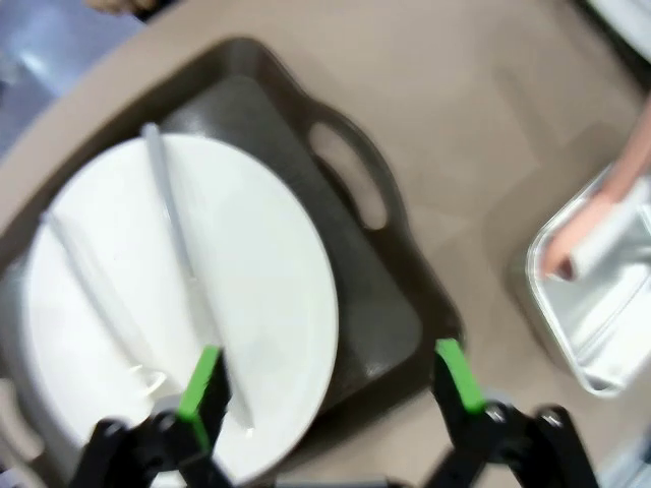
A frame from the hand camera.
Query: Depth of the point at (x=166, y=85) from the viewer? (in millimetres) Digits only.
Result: 240
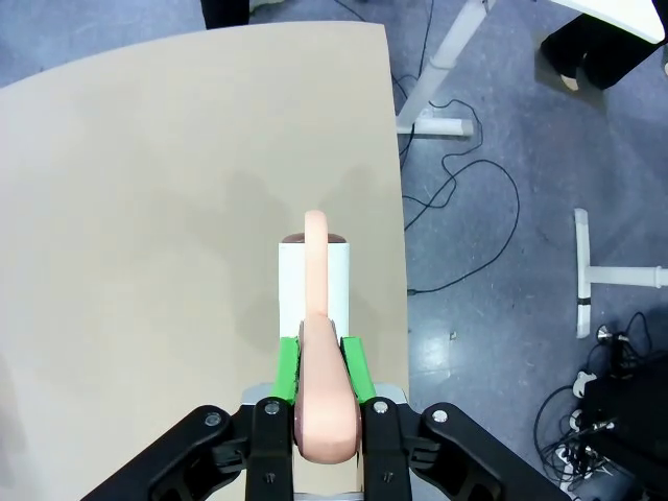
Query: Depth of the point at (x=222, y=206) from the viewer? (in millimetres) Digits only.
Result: 321
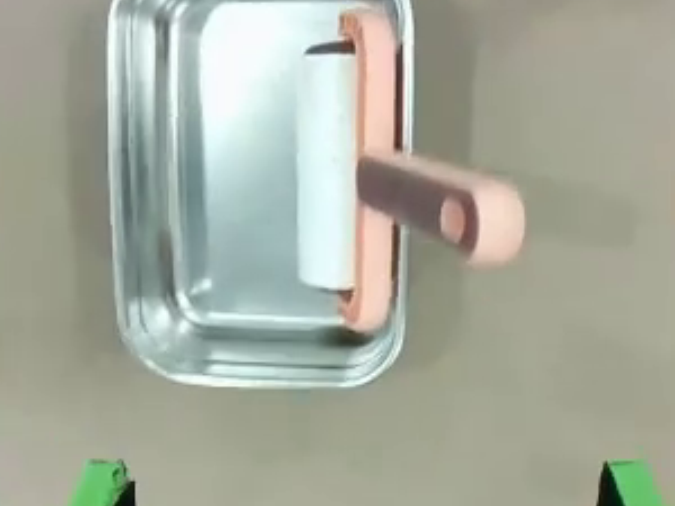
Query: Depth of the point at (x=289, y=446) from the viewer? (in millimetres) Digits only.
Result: 417
